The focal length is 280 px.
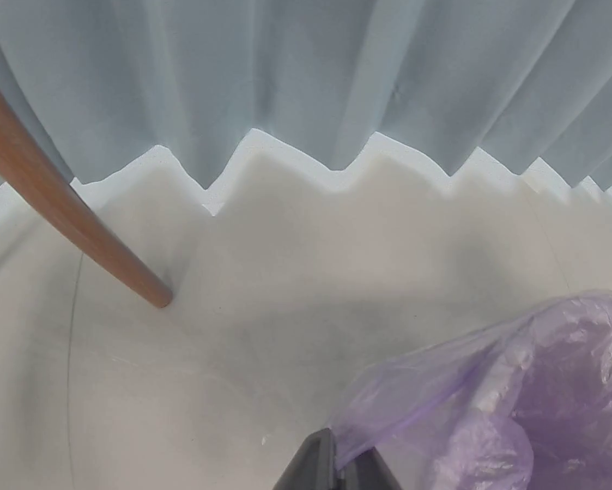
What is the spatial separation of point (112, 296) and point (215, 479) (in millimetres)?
245

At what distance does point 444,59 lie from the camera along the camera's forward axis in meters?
0.317

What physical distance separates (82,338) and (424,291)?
44.5cm

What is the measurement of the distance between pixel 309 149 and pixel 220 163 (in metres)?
0.125

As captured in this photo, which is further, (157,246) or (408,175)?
(408,175)

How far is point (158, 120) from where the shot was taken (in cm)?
35.2

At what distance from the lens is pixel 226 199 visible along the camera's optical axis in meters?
0.399

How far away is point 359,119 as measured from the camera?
34.9cm

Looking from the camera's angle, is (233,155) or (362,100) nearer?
(362,100)

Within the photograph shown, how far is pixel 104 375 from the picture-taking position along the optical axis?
0.263 m

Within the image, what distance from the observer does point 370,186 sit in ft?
1.445

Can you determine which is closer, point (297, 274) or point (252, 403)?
point (252, 403)

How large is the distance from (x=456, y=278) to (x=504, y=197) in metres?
0.244

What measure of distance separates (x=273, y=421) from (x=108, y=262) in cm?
22.0

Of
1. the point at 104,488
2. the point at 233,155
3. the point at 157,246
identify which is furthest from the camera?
the point at 233,155

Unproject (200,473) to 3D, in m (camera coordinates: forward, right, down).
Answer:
(0.224, -0.115, 0.229)

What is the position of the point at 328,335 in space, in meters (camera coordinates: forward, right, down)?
(0.318, 0.026, 0.106)

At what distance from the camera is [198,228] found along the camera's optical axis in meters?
0.371

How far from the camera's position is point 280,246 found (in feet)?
1.216

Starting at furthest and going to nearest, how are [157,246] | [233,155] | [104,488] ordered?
[233,155] → [157,246] → [104,488]

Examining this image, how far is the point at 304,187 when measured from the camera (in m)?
0.425

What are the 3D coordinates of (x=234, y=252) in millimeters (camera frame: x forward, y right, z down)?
(359, -92, 8)

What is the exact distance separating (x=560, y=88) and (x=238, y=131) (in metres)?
0.496
